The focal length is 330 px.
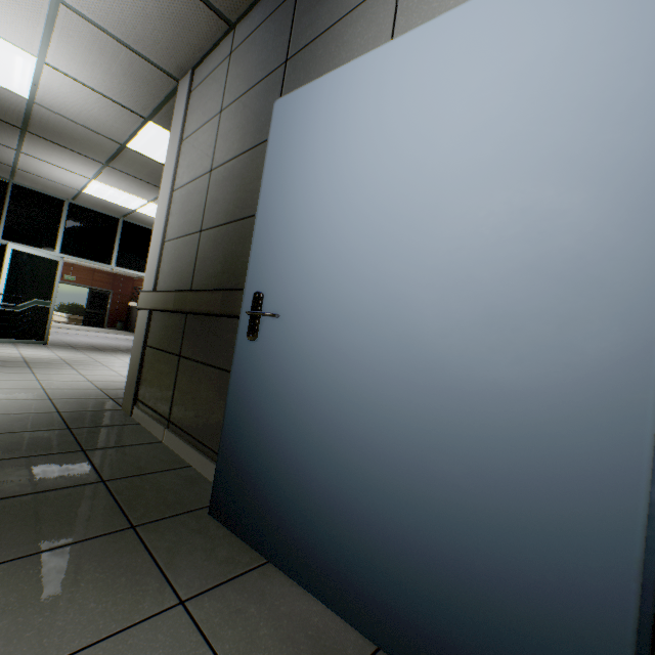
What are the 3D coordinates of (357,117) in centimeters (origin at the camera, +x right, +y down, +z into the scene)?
(12, -82, 128)

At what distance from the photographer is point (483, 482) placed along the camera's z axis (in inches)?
33.5

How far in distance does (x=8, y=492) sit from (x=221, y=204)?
6.54ft

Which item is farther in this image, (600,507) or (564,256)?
(564,256)

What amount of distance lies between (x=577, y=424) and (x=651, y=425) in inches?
4.8

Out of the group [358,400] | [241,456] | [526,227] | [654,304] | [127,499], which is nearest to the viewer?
[654,304]

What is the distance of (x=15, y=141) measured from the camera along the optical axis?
5.04 metres

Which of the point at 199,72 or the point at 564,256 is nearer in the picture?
the point at 564,256

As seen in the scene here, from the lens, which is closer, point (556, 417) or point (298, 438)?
point (556, 417)

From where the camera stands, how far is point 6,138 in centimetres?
498

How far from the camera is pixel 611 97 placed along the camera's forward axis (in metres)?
0.79

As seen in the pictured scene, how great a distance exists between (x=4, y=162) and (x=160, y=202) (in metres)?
5.21

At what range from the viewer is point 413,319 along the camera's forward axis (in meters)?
1.03

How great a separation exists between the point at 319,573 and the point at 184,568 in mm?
509

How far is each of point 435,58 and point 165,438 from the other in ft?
8.77

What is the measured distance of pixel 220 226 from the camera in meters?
2.33

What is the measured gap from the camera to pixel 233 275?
6.92 feet

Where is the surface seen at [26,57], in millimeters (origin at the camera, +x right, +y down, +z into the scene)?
(-3011, -2694, 3271)

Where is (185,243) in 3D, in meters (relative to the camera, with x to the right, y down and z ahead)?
(-1.17, -0.70, 2.71)

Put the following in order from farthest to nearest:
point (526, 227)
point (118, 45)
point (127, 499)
point (118, 45)
point (127, 499)
point (526, 227)

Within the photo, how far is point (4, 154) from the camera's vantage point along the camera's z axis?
5.52 m

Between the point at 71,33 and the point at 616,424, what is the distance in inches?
181

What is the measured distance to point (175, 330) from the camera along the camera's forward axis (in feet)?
8.57
